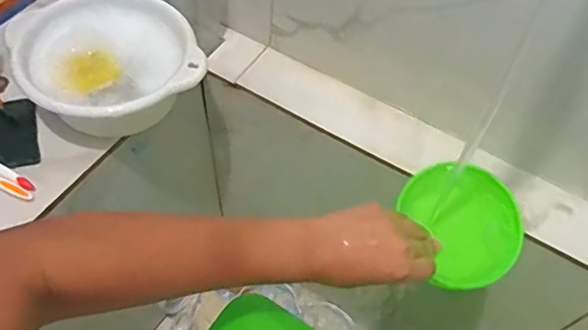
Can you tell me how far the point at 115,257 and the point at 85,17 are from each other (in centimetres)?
44.4

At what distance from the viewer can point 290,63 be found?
772 millimetres

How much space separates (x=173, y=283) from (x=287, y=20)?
1.495 feet

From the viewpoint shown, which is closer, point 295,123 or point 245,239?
point 245,239

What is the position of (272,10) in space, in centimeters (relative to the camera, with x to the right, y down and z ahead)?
(-2.8, -19.8, 73.6)

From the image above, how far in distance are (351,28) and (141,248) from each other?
17.10 inches

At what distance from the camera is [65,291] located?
0.316 meters

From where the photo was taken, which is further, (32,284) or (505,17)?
(505,17)

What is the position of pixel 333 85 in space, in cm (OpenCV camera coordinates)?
(5.2, -10.3, 74.2)

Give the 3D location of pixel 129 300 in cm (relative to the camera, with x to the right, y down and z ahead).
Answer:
(-11.3, 9.3, 36.4)

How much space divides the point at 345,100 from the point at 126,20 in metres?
0.294

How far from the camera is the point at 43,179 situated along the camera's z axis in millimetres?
626

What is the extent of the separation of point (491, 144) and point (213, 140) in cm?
38.4

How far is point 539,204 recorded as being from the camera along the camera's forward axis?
644mm

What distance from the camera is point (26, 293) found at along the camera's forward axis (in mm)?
299

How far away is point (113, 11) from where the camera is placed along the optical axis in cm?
69.7

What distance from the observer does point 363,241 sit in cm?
43.9

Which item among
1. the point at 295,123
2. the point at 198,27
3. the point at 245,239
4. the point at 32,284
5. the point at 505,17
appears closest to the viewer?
the point at 32,284

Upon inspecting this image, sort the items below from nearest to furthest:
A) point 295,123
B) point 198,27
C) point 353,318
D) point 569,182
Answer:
point 569,182, point 198,27, point 295,123, point 353,318

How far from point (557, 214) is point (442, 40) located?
0.242 m

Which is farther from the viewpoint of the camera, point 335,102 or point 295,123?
point 295,123

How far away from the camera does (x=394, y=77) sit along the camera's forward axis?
2.207ft

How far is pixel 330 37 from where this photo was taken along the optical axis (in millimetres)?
720
